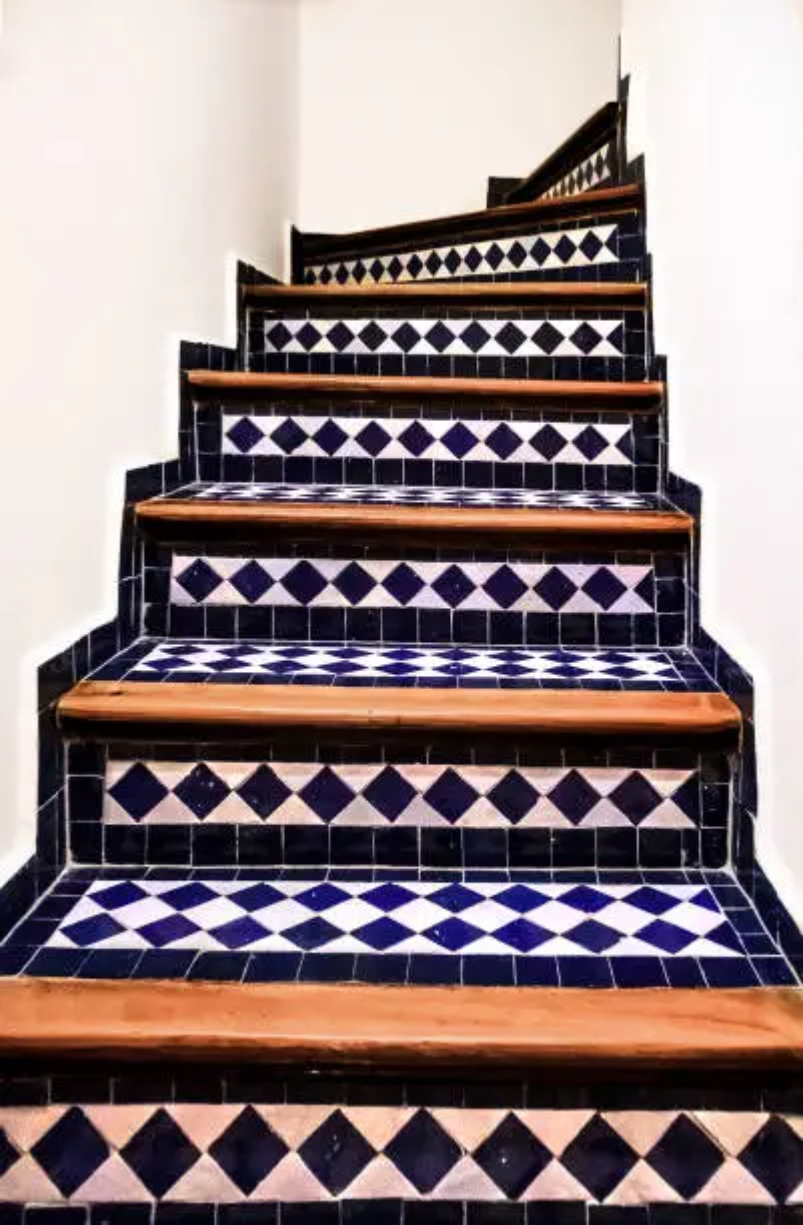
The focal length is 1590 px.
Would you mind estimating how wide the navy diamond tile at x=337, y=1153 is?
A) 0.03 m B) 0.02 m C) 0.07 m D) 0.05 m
C

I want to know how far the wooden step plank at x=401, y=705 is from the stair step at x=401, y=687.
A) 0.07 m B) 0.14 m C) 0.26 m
A

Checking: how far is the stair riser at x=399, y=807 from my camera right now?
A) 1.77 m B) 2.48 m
A

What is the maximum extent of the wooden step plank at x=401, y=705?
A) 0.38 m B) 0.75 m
B

